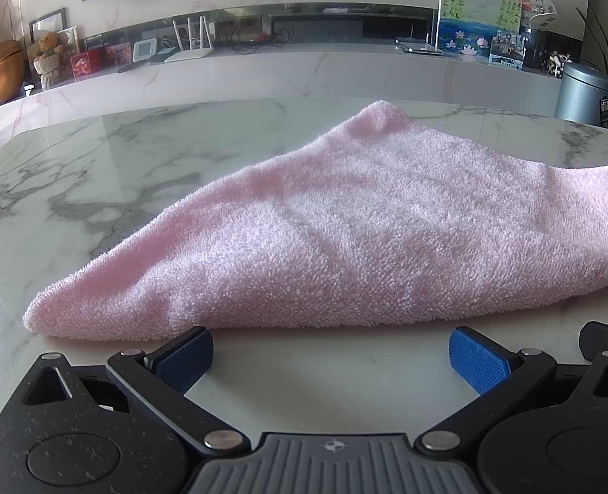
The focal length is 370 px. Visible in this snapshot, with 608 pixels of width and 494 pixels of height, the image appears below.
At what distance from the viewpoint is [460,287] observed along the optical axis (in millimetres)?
150

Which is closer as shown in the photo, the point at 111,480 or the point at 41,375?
the point at 111,480

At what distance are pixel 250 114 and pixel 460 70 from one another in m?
1.181

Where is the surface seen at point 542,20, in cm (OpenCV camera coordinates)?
(99.0, -96.8, 110.5)

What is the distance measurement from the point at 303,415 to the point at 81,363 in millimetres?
109

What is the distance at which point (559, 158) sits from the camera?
300 millimetres

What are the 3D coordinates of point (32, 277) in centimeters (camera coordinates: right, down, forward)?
(-18.0, 2.0, 19.6)

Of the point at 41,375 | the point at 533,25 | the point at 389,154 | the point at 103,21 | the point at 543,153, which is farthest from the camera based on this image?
the point at 103,21

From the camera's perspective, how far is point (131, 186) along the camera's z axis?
278 mm

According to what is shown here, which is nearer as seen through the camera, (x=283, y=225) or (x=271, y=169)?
(x=283, y=225)

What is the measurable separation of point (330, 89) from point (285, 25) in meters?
0.401

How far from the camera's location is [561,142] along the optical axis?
334 millimetres

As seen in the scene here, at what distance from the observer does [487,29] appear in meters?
1.255

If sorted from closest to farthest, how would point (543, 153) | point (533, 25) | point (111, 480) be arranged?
point (111, 480) → point (543, 153) → point (533, 25)

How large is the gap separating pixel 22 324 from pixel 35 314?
38 millimetres

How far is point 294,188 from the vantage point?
21.5 centimetres

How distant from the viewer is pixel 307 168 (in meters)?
0.229

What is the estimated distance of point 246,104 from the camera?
16.66 inches

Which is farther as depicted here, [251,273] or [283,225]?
[283,225]

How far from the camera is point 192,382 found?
0.416 feet

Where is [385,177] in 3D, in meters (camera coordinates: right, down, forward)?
(0.050, -0.043, 0.223)

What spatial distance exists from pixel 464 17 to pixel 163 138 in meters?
1.480

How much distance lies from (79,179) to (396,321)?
12.08 inches
